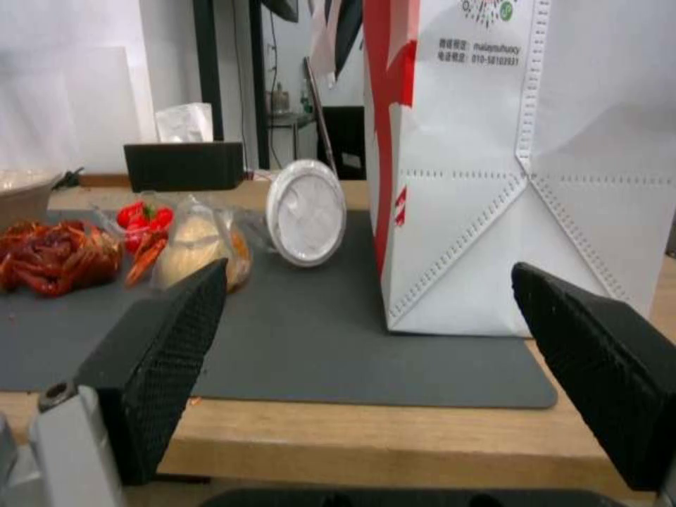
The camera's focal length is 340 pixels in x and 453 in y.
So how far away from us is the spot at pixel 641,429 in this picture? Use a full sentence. The depth of the spot at pixel 641,429 is 72 millimetres.
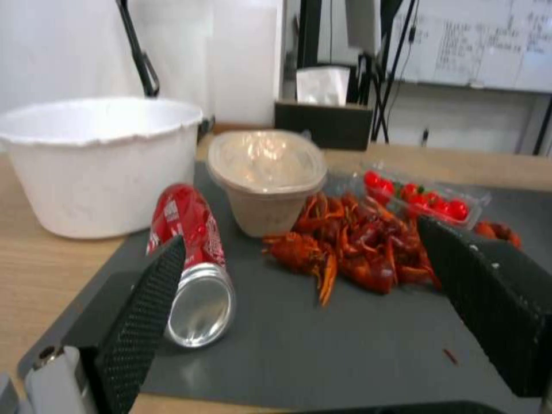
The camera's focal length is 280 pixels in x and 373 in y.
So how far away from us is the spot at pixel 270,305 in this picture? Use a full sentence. The depth of the spot at pixel 270,305 is 251 millimetres.
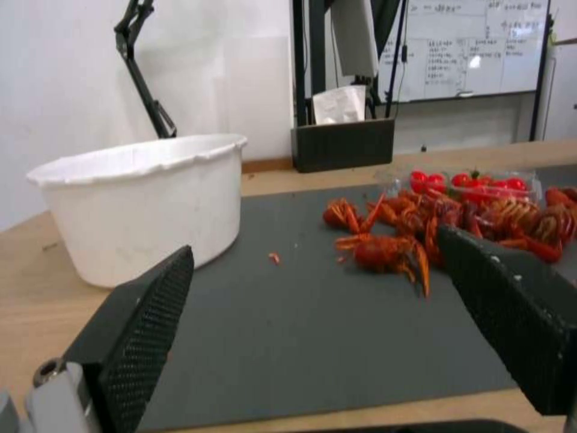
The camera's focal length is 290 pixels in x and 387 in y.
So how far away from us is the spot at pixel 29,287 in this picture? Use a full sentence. The depth of the spot at pixel 29,287 is 315 millimetres.
